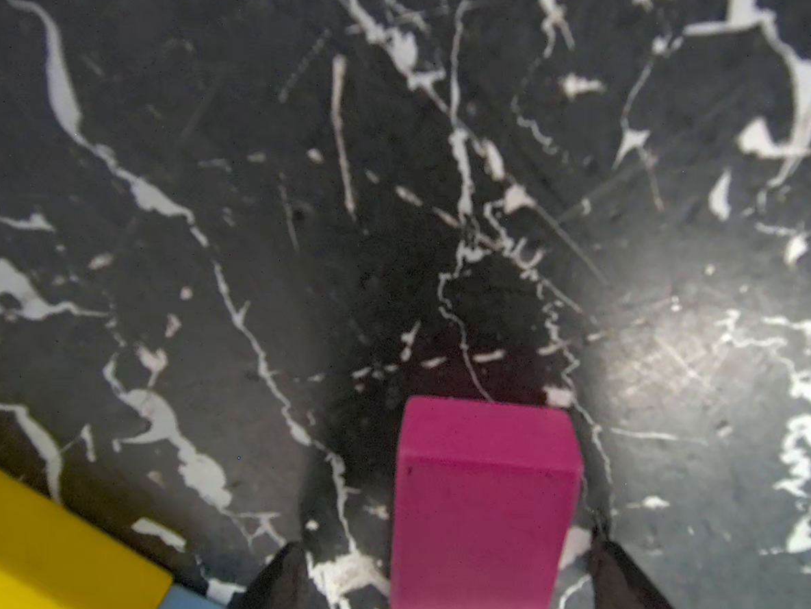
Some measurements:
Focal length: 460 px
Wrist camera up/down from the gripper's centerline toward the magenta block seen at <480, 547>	up
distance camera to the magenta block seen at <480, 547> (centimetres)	7.4
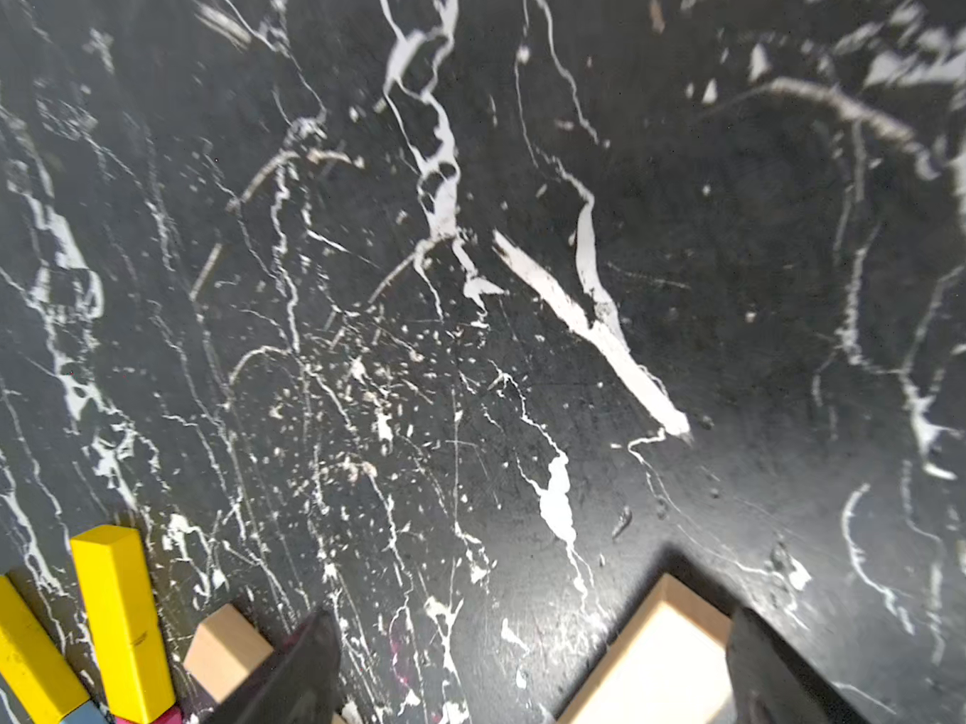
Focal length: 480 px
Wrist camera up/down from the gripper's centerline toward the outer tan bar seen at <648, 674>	down
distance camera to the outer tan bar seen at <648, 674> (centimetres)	14.4
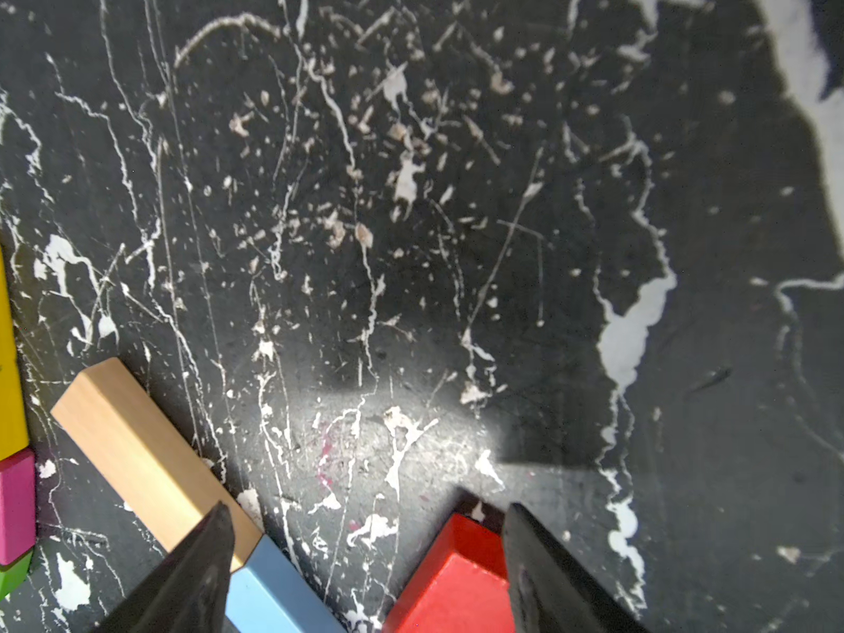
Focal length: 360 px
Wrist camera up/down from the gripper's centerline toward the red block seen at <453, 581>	down
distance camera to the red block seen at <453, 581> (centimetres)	10.9
